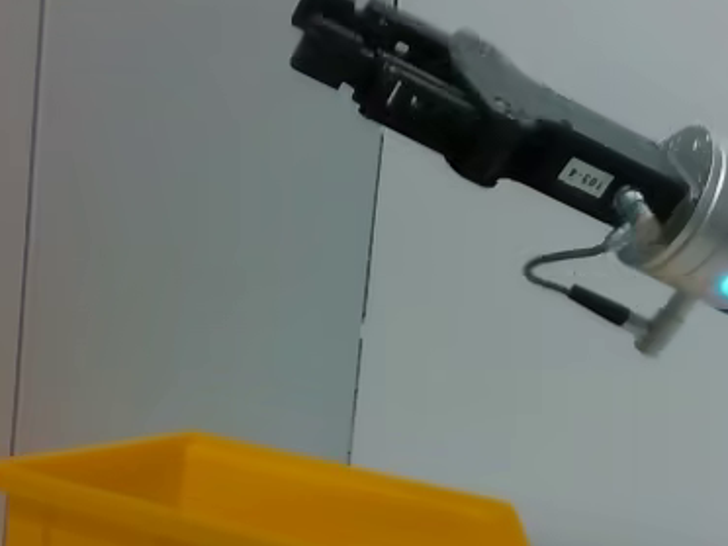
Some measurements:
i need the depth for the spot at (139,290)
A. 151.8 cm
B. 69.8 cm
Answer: B. 69.8 cm
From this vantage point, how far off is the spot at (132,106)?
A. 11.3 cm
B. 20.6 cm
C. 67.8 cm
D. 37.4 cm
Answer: C. 67.8 cm
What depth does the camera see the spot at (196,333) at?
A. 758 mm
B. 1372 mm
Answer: A. 758 mm
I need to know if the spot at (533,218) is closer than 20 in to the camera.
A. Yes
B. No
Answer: B. No
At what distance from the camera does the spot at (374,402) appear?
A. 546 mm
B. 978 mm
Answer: B. 978 mm
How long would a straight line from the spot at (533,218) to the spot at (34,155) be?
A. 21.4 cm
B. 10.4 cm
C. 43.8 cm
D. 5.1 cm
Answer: C. 43.8 cm
